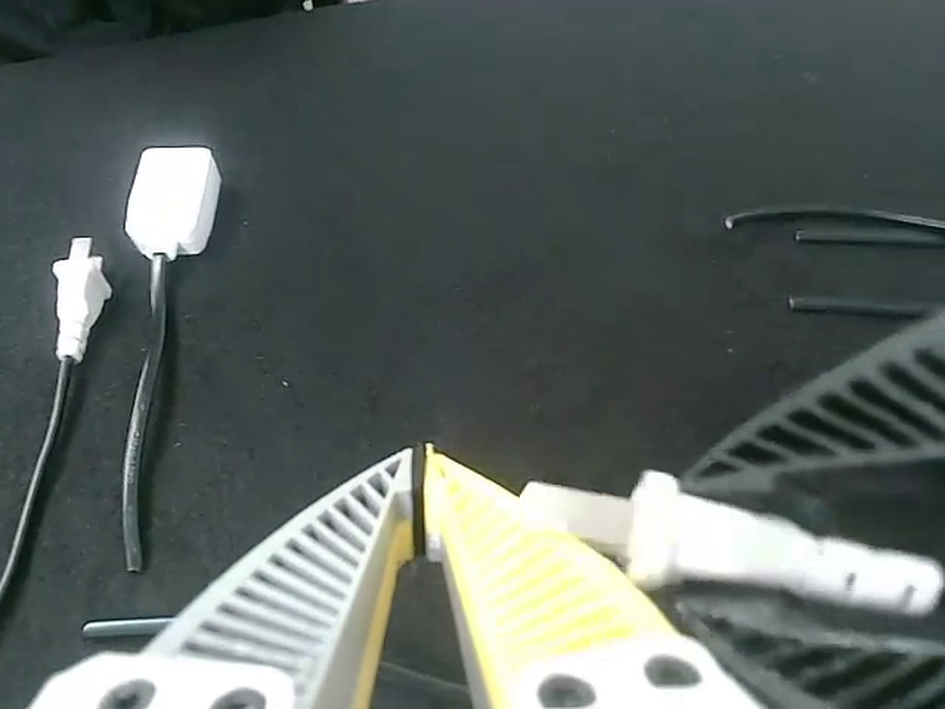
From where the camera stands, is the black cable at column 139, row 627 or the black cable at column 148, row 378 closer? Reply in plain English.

Of the black cable at column 139, row 627 and the black cable at column 148, row 378, the lower depth value goes to the black cable at column 139, row 627.

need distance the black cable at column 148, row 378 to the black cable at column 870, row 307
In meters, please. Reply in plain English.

The real-world distance between the black cable at column 148, row 378 and the black cable at column 870, row 307 is approximately 0.295m.

